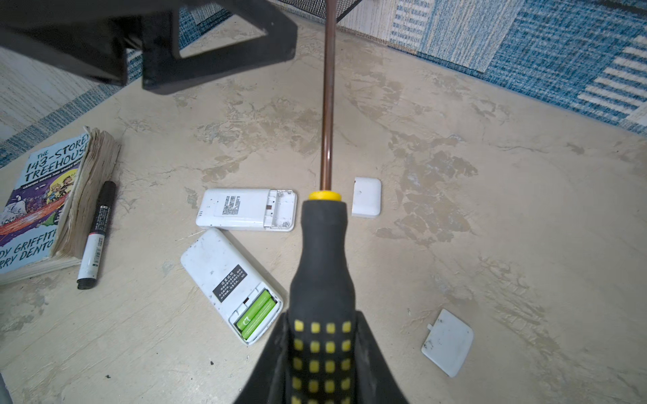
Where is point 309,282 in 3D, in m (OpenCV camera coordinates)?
(-0.003, 0.027, 0.078)

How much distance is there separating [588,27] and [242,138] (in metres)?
0.525

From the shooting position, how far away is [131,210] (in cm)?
32.9

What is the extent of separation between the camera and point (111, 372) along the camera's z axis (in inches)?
9.39

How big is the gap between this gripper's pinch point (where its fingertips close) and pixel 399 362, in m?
0.185

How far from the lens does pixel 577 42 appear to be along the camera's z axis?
0.335 meters

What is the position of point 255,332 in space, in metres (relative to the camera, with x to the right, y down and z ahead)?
(-0.066, 0.129, 0.234)

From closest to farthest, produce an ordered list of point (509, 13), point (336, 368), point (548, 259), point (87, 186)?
point (336, 368), point (548, 259), point (87, 186), point (509, 13)

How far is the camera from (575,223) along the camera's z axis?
27.8cm

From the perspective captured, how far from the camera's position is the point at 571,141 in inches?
13.15

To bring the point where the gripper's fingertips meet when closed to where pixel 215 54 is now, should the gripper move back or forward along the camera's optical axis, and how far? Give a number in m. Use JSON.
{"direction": "forward", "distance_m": 0.018}

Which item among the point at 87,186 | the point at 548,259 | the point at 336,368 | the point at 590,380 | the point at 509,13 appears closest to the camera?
the point at 336,368

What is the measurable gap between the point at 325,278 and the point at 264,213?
8.96 inches

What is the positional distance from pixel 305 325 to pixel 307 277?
0.014 m

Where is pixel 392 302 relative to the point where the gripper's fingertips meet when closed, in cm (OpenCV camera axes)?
(8.1, 5.6, 15.7)

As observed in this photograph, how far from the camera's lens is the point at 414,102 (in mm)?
390

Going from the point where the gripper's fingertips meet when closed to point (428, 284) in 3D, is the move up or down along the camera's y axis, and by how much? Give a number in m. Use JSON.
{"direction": "down", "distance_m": 0.040}

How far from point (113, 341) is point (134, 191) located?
0.190 m

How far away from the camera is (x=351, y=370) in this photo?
0.067 metres

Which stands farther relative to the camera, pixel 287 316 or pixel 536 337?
pixel 536 337

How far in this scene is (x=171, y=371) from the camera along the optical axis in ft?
0.772

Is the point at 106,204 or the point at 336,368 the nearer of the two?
the point at 336,368

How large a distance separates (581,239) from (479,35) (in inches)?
13.33

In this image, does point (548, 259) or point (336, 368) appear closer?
point (336, 368)

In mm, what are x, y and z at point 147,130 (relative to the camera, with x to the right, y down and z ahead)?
(-304, -114, 402)

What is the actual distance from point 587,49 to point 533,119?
0.108 meters

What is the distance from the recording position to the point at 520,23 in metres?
0.357
